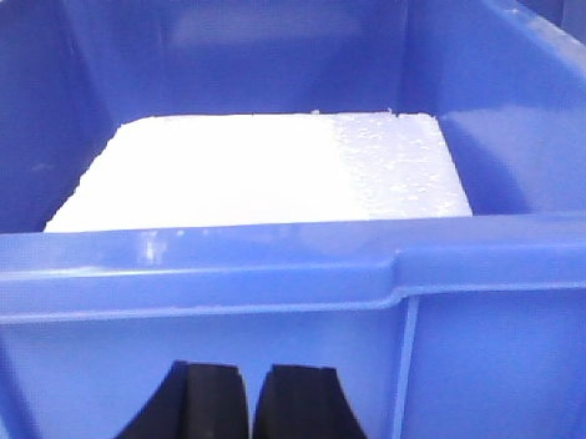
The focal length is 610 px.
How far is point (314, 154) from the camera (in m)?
0.439
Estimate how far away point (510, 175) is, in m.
0.323
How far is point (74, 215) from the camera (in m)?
0.419
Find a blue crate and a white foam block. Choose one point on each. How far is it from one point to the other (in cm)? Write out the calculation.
Blue crate: at (226, 287), depth ≈ 16.2 cm
White foam block: at (262, 168), depth ≈ 42.7 cm
Difference in the image plane ≈ 7.8 cm
Depth difference = 42.7 − 16.2 = 26.5 cm
Total distance = √(difference in the image plane² + depth difference²) = √(7.8² + 26.5²) = 27.6 cm
